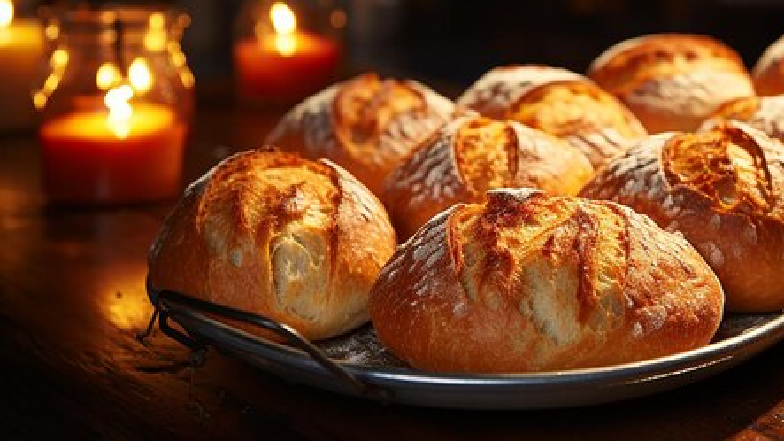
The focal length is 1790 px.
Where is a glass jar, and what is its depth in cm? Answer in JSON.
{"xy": [114, 103], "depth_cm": 90.4}
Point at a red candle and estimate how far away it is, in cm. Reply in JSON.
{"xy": [112, 154], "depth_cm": 87.9}
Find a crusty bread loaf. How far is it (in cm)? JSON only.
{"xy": [544, 289], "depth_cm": 62.9}
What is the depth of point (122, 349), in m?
0.69
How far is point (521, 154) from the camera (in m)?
0.75
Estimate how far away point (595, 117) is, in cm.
81.8
